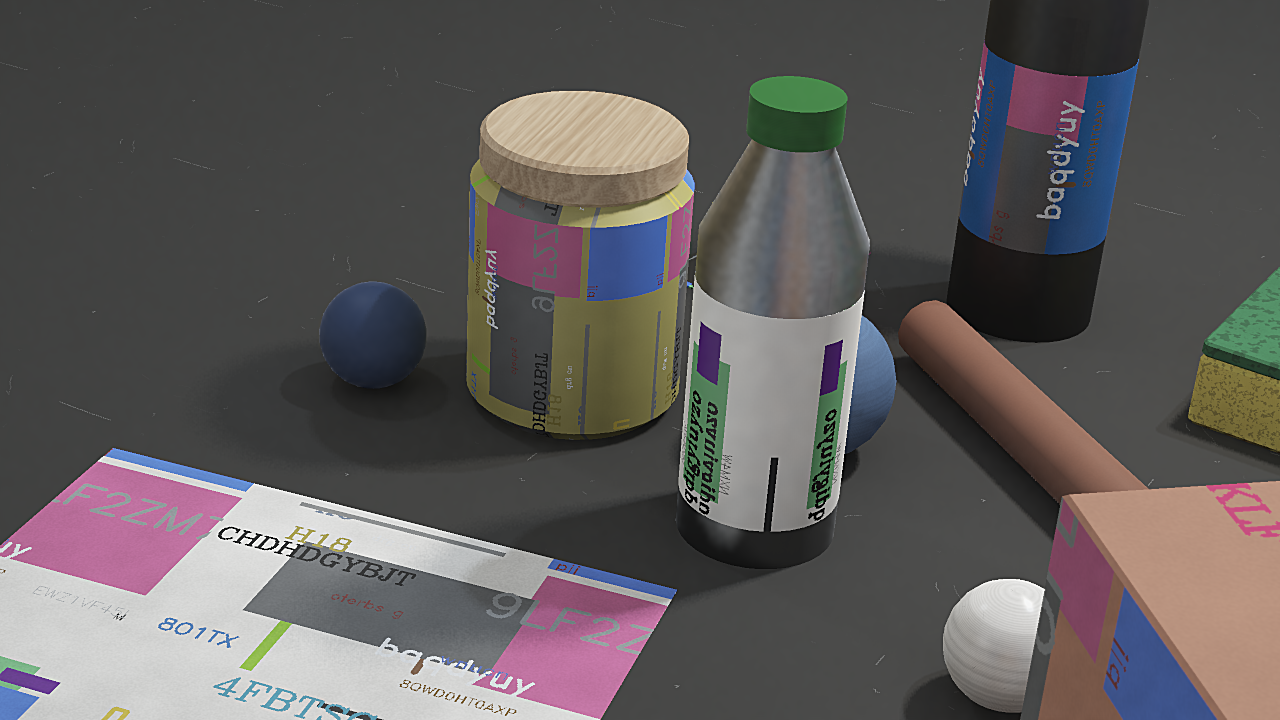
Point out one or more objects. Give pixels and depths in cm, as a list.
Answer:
- jar (578, 263): 70.0 cm

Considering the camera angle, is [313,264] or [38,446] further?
[313,264]

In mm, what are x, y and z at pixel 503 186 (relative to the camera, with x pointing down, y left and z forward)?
(-60, 47, 703)

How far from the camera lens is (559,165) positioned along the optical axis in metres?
0.689

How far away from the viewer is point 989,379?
29.57 inches

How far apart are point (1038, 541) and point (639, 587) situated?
14.3 cm

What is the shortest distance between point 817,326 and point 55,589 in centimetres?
25.4

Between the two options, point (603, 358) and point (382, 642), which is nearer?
point (382, 642)

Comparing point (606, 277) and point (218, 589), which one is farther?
point (606, 277)

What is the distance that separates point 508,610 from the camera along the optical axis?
647 millimetres

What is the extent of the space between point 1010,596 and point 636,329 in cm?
18.1

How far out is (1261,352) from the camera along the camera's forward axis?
756 mm

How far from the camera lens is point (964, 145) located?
100.9 cm

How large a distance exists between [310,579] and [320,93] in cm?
42.1

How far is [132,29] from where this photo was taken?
108.4 cm

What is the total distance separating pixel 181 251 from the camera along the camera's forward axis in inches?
33.74

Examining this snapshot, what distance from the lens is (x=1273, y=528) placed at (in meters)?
0.325

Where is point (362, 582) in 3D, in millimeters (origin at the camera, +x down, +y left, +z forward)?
(72, 89, 656)
